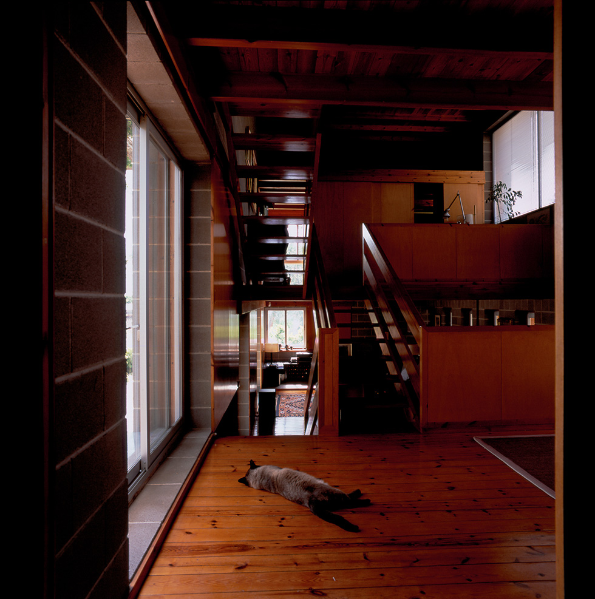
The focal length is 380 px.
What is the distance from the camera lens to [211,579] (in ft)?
5.61

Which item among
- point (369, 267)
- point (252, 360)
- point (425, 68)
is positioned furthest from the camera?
point (252, 360)

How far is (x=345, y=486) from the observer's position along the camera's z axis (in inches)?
101

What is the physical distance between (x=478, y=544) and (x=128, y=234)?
2514mm

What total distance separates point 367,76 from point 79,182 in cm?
266

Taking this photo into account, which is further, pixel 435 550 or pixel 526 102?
pixel 526 102

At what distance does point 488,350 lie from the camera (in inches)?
148

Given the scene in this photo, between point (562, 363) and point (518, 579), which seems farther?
point (518, 579)

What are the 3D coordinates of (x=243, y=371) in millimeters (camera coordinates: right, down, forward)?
(-913, 1227, 6520)

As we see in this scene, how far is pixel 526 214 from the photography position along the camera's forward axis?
7172mm

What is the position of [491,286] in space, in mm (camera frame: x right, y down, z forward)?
(3141, -206, 6215)

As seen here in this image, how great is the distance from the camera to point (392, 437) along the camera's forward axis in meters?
3.48

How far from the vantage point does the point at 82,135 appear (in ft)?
3.91

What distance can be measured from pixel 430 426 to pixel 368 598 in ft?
7.51

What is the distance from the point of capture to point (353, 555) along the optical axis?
1867mm

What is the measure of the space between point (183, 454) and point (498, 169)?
9.37 meters

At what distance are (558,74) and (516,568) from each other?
2.03 m

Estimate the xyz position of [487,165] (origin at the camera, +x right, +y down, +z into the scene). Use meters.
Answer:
(4.64, -3.27, 9.39)

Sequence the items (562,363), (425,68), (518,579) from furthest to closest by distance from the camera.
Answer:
1. (425,68)
2. (518,579)
3. (562,363)

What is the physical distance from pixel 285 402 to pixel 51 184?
10828 mm

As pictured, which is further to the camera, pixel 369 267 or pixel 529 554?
pixel 369 267

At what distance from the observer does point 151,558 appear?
1793mm

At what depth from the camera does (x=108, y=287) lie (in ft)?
4.47
